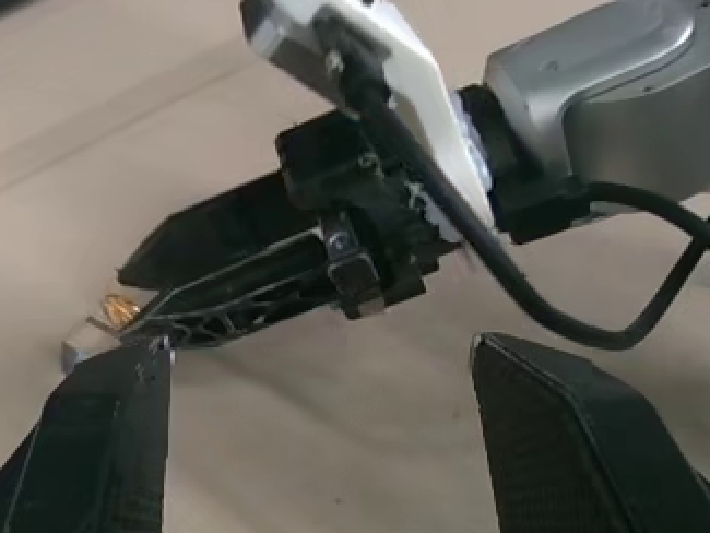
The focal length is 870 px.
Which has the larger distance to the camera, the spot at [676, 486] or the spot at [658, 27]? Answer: spot at [658, 27]
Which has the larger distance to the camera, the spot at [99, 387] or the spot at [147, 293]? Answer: spot at [147, 293]
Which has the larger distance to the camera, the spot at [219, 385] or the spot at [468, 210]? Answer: spot at [219, 385]
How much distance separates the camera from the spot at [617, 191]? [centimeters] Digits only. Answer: 27
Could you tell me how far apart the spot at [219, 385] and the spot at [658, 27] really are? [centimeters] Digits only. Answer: 18
